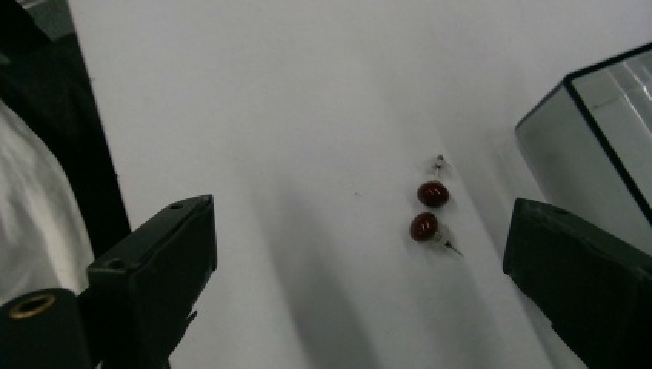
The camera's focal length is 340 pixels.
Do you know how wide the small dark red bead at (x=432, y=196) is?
0.010 meters
